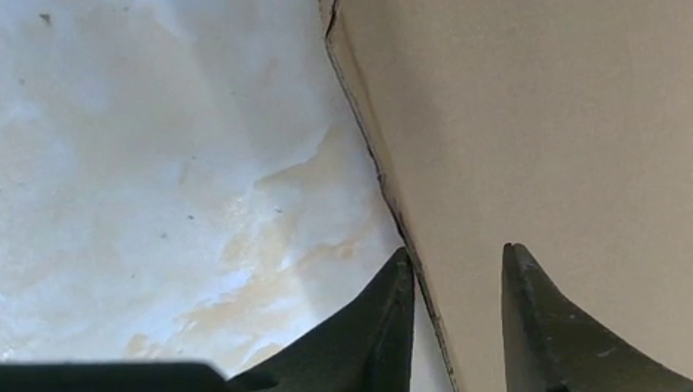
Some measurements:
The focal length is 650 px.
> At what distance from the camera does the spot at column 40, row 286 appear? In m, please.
0.181 m
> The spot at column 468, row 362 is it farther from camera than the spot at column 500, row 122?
Yes
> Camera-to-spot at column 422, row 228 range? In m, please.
0.199 m
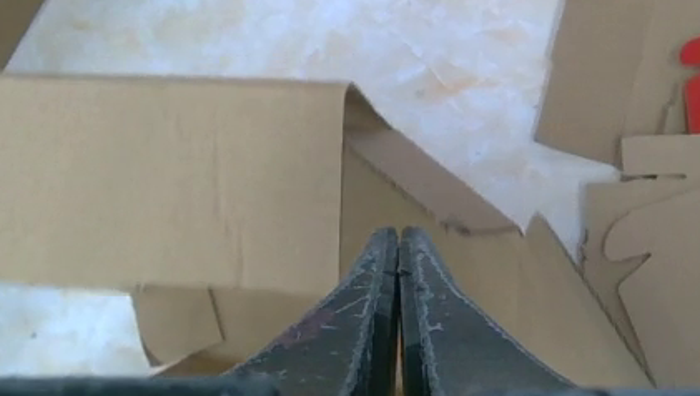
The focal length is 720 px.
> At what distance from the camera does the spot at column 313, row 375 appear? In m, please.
0.078 m
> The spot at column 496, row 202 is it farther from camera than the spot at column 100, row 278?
Yes
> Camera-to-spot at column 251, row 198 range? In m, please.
0.209 m
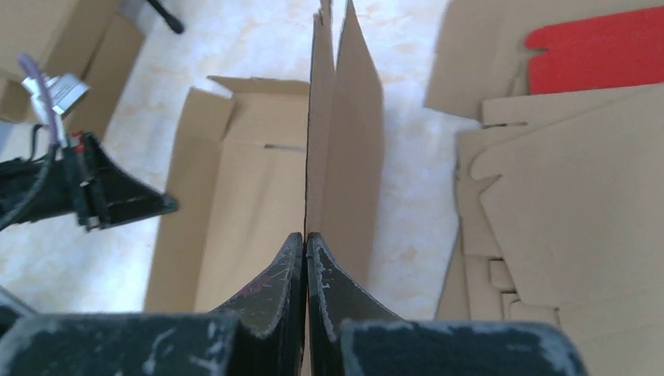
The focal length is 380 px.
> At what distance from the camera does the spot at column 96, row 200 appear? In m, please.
0.372 m
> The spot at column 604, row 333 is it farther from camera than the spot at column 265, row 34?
No
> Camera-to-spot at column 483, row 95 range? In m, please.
0.418 m
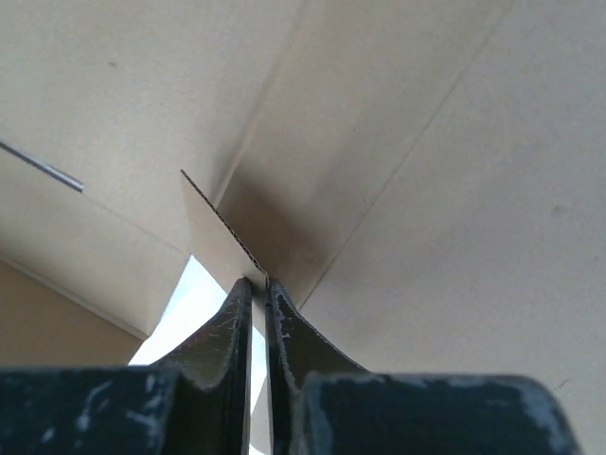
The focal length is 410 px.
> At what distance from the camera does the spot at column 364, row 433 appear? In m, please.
0.031 m
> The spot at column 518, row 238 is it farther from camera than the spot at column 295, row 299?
No
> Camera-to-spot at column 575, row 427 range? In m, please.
0.195 m
